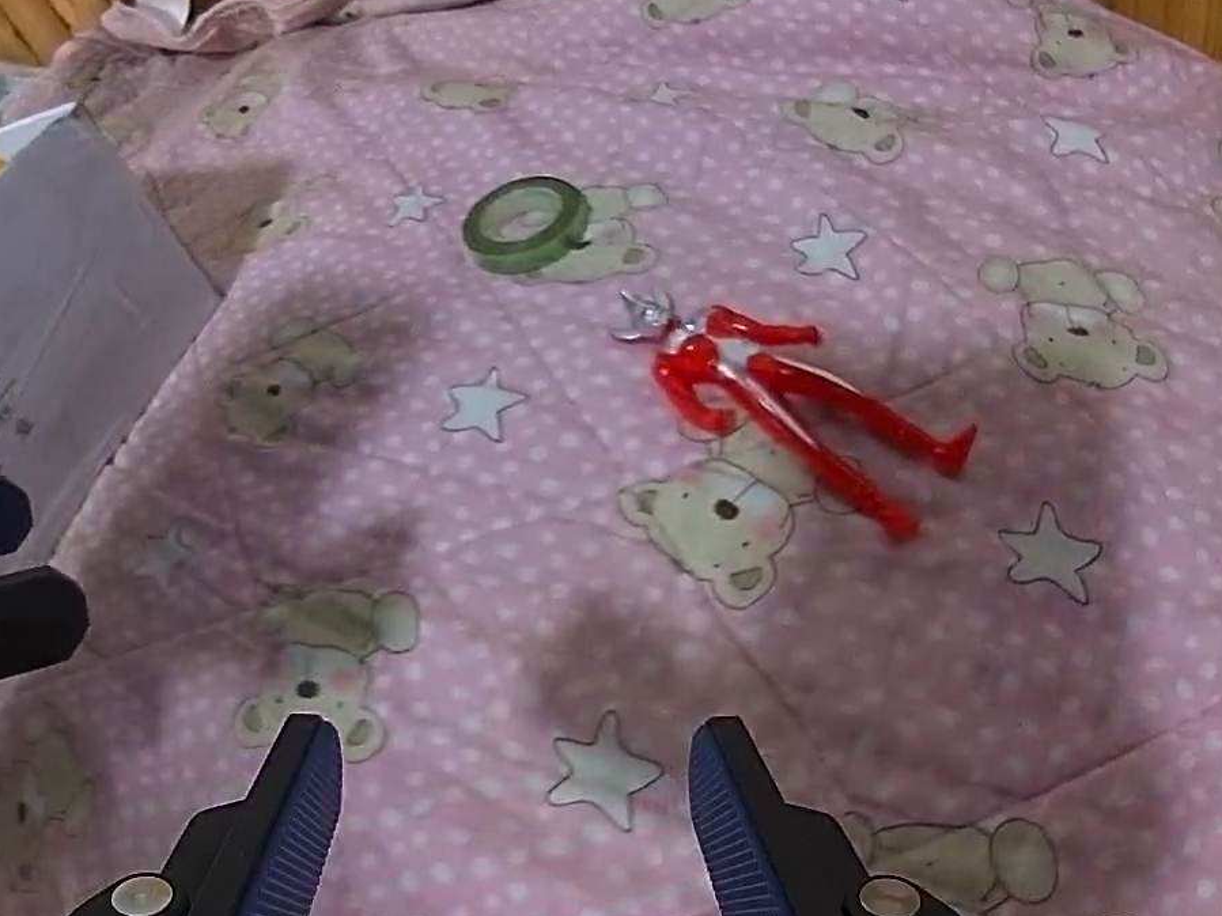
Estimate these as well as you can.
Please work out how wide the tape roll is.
49 mm
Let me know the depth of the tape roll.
310 mm
